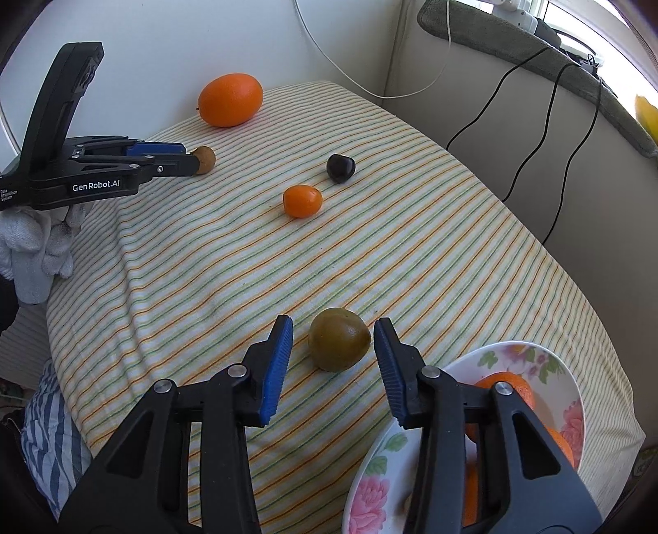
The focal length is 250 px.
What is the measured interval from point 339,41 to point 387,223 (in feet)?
1.10

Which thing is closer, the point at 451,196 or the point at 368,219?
the point at 368,219

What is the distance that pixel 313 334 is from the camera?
12.3 centimetres

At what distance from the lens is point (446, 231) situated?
0.19 m

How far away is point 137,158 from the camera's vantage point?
0.13 metres

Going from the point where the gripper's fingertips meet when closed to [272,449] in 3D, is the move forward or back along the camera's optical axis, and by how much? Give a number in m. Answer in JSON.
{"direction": "back", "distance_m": 0.027}

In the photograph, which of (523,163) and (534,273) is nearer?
(534,273)

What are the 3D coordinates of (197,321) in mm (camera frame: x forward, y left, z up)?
(137, 81, -38)

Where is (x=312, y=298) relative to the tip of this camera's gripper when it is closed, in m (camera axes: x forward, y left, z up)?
(0.024, 0.012, 0.013)

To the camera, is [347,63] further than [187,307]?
Yes

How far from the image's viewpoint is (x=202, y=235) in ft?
0.55

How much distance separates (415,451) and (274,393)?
81 millimetres

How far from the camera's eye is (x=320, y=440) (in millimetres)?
108

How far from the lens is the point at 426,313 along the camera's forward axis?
0.500ft

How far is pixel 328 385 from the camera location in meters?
0.13

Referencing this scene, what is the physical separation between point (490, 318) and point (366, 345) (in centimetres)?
10.2

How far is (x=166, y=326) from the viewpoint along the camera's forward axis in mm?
131

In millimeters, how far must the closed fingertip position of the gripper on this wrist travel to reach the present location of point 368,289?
41

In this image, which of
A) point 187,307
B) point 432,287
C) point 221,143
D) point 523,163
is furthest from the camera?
point 523,163

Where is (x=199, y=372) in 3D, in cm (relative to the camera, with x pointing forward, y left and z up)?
(12.0, 7.5, -6.5)

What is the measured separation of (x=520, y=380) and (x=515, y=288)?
0.10 metres

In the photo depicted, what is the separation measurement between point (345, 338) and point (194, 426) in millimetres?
101

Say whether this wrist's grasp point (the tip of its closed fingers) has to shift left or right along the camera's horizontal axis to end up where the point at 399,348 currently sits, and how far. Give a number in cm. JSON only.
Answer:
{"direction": "right", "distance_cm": 2.7}

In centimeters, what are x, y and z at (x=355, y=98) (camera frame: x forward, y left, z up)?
(29.2, -3.4, 21.7)

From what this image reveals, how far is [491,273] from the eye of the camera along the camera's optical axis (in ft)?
0.56

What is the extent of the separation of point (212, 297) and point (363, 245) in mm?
106

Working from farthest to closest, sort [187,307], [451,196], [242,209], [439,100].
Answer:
[439,100], [451,196], [242,209], [187,307]
